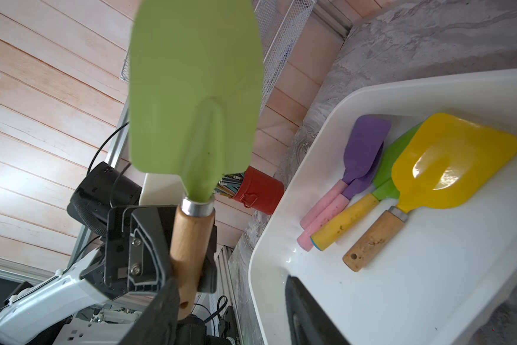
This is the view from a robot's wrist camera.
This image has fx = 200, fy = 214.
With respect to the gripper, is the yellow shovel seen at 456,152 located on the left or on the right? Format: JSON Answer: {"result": "right"}
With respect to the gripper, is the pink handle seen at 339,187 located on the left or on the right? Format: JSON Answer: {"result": "right"}
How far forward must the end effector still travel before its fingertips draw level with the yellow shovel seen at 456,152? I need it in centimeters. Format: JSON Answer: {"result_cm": 11}
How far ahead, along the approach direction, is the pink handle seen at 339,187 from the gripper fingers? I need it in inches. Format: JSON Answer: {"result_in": 8}
